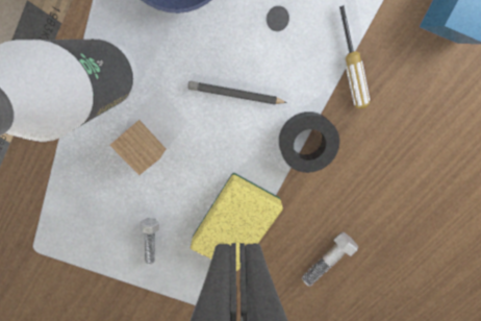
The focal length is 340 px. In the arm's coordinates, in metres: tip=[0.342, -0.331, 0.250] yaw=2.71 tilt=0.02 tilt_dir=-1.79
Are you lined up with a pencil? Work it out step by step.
Pencil: at (234, 93)
Where the gripper would land: (237, 101)
Error right in the picture ≈ -0.003 m
Error up in the picture ≈ 0.009 m
Picture right, in the arm's axes = (cos(yaw), sin(yaw)) = (cos(2.71), sin(2.71)) = (-0.908, 0.418)
Picture up, in the arm's axes = (-sin(yaw), cos(yaw)) = (-0.418, -0.908)
Move = error right × picture right + error up × picture up = -0.003 × (-0.908, 0.418) + 0.009 × (-0.418, -0.908) = (-0.001, -0.009) m
Target = tip + move = (0.342, -0.331) + (-0.001, -0.009) = (0.341, -0.340) m
Distance to move = √((-0.001)² + (-0.009)²) = 0.009 m
Lined up (within 0.02 m)? 0.009 < 0.02, so yes
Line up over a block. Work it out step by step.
Block: at (138, 147)
Where the gripper would land: (237, 101)
Error right in the picture ≈ -0.093 m
Error up in the picture ≈ -0.037 m
Picture right, in the arm's axes = (cos(yaw), sin(yaw)) = (cos(2.71), sin(2.71)) = (-0.908, 0.418)
Picture up, in the arm's axes = (-sin(yaw), cos(yaw)) = (-0.418, -0.908)
Move = error right × picture right + error up × picture up = -0.093 × (-0.908, 0.418) + (-0.037) × (-0.418, -0.908) = (0.100, -0.005) m
Target = tip + move = (0.342, -0.331) + (0.100, -0.005) = (0.442, -0.336) m
Distance to move = √(0.100² + (-0.005)²) = 0.100 m
Lined up before the move (within 0.02 m)? 0.100 ≥ 0.02, so no
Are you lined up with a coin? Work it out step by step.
Coin: at (277, 18)
Where the gripper would land: (237, 101)
Error right in the picture ≈ 0.036 m
Error up in the picture ≈ 0.073 m
Picture right, in the arm's axes = (cos(yaw), sin(yaw)) = (cos(2.71), sin(2.71)) = (-0.908, 0.418)
Picture up, in the arm's axes = (-sin(yaw), cos(yaw)) = (-0.418, -0.908)
Move = error right × picture right + error up × picture up = 0.036 × (-0.908, 0.418) + 0.073 × (-0.418, -0.908) = (-0.063, -0.051) m
Target = tip + move = (0.342, -0.331) + (-0.063, -0.051) = (0.279, -0.382) m
Distance to move = √((-0.063)² + (-0.051)²) = 0.081 m
Lined up (within 0.02 m)? 0.081 ≥ 0.02, so no
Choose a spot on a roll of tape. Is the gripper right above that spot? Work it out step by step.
Roll of tape: at (317, 156)
Where the gripper would land: (237, 101)
Error right in the picture ≈ 0.081 m
Error up in the picture ≈ -0.053 m
Picture right, in the arm's axes = (cos(yaw), sin(yaw)) = (cos(2.71), sin(2.71)) = (-0.908, 0.418)
Picture up, in the arm's axes = (-sin(yaw), cos(yaw)) = (-0.418, -0.908)
Move = error right × picture right + error up × picture up = 0.081 × (-0.908, 0.418) + (-0.053) × (-0.418, -0.908) = (-0.051, 0.082) m
Target = tip + move = (0.342, -0.331) + (-0.051, 0.082) = (0.291, -0.249) m
Distance to move = √((-0.051)² + 0.082²) = 0.097 m
Lined up (within 0.02 m)? 0.097 ≥ 0.02, so no
